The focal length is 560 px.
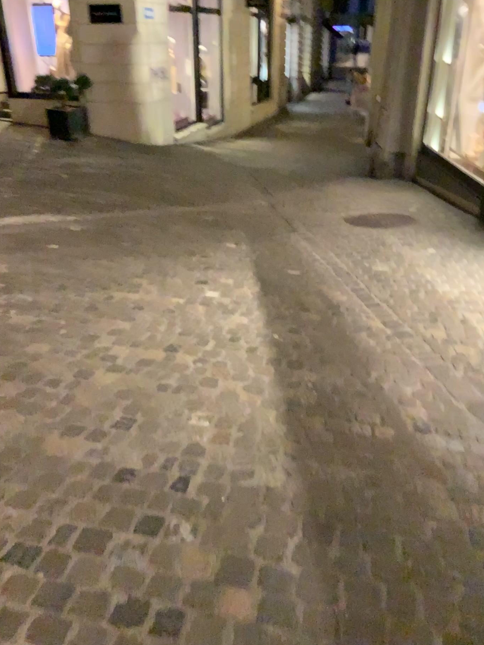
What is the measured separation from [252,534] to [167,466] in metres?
0.45

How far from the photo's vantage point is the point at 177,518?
1755mm

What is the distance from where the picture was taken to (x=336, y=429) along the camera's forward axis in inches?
89.7

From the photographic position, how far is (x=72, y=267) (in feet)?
14.0

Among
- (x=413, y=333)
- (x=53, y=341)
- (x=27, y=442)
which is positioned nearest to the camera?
(x=27, y=442)

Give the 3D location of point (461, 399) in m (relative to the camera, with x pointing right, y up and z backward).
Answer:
(0.99, -0.35, -2.55)

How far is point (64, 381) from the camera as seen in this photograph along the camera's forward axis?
8.49 ft

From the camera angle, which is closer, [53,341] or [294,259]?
[53,341]

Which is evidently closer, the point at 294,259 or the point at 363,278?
the point at 363,278

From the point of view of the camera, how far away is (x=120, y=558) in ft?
5.25

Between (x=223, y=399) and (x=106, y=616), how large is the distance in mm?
1163

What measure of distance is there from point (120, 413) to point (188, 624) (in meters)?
1.08

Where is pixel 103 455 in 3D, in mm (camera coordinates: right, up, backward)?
(-505, -487, -2063)

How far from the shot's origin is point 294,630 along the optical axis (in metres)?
1.38

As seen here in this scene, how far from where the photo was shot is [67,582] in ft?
4.97

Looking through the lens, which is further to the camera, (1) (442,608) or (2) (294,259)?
(2) (294,259)

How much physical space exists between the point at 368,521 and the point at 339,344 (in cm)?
143

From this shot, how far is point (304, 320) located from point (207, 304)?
0.64 m

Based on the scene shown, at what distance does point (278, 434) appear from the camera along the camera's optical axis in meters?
2.23

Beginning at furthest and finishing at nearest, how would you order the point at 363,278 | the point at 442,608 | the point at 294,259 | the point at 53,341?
the point at 294,259 > the point at 363,278 > the point at 53,341 > the point at 442,608

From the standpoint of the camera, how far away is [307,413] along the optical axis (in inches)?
94.3

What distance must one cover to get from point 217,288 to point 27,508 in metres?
2.31

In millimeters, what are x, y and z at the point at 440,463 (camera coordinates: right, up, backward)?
(729, -519, -2070)
